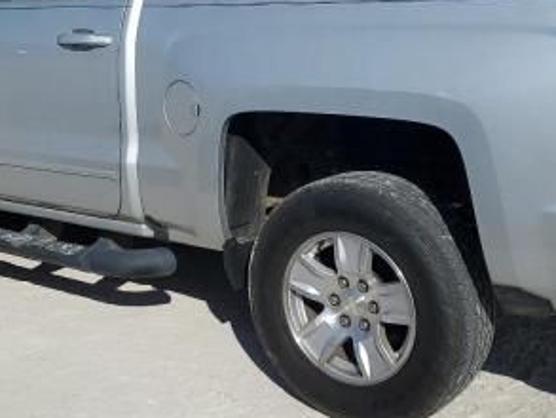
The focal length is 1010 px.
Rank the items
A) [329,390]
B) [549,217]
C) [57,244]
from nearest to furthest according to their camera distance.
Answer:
[549,217], [329,390], [57,244]

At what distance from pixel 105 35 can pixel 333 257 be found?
1.26 m

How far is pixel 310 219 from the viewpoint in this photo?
3531 mm

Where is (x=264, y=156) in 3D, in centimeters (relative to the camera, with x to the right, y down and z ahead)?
(-5, -20, 394)

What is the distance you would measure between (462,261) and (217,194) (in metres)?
0.98

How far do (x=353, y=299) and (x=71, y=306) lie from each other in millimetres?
1729

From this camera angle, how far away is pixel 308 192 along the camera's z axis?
357 centimetres

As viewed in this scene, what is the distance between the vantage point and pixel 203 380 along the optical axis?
13.1ft

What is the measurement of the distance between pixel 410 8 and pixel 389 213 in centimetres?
67

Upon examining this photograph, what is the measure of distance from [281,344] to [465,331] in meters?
0.74

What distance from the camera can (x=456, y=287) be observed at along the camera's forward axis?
3.27 metres

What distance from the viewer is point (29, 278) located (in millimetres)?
5112

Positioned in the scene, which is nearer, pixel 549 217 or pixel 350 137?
pixel 549 217

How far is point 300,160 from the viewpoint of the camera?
4017 millimetres

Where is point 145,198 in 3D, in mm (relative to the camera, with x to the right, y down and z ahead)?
(-529, -43, 4016)

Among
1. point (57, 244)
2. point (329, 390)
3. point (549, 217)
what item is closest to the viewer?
point (549, 217)

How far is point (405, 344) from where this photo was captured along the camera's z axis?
136 inches

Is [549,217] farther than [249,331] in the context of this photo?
No

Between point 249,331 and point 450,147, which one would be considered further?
point 249,331

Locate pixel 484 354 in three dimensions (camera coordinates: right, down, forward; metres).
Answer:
(0.70, 0.49, 3.47)

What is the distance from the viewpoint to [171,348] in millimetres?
4283

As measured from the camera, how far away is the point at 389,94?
324 cm

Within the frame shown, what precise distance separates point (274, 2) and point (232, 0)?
0.18 m
